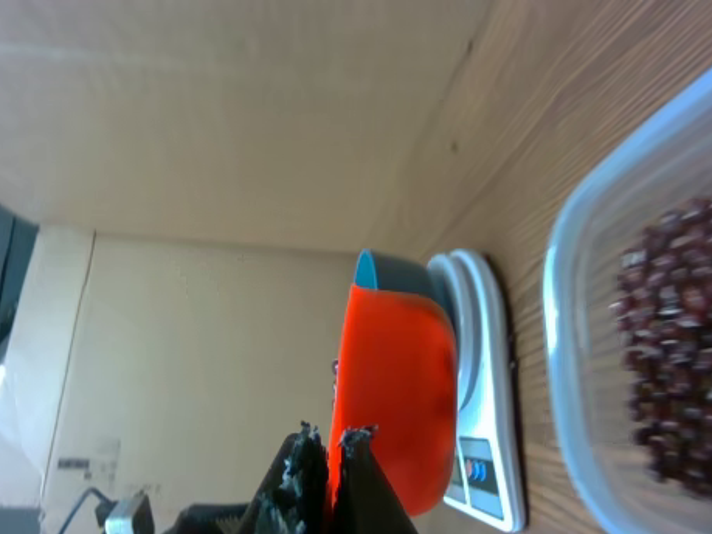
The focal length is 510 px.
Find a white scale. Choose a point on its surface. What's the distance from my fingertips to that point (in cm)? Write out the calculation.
Where the fingertips would meet: at (339, 462), depth ≈ 9.5 cm
White scale: at (484, 494), depth ≈ 37.6 cm
Ahead = object depth - fingertip depth = 37.6 - 9.5 = 28.1 cm
Right of the fingertips ≈ 10.8 cm
Down from the fingertips ≈ 12.8 cm
Total distance = √(ahead² + right² + down²) = √(28.1² + 10.8² + 12.8²) = 32.7 cm
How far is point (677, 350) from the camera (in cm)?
16.2
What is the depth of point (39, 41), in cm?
53.3
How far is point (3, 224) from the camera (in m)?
3.178
